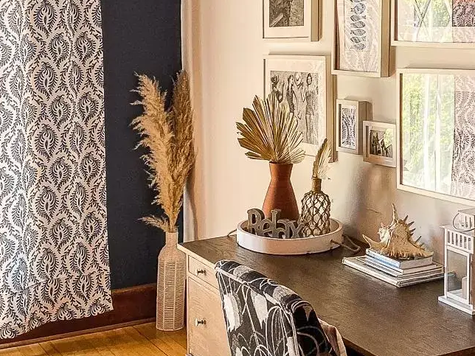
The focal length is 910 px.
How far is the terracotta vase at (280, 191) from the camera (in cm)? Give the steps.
Endpoints: (290, 163), (280, 218)
Actual size: about 20.2 cm
Size in pixels = sqrt((290 - 280)^2 + (218 - 163)^2) = 56 px
Depth = focal length * actual size / size in pixels = 910 * 20.2 / 56 = 328.2 cm
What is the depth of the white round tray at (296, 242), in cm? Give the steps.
Endpoints: (235, 239), (342, 238)
Actual size: about 36.9 cm
Size in pixels = sqrt((342 - 235)^2 + (239 - 238)^2) = 107 px
Depth = focal length * actual size / size in pixels = 910 * 36.9 / 107 = 313.8 cm
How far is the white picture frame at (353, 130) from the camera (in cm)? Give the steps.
Endpoints: (354, 99), (348, 153)
Actual size: about 19.8 cm
Size in pixels = sqrt((354 - 348)^2 + (153 - 99)^2) = 54 px
Depth = focal length * actual size / size in pixels = 910 * 19.8 / 54 = 333.7 cm
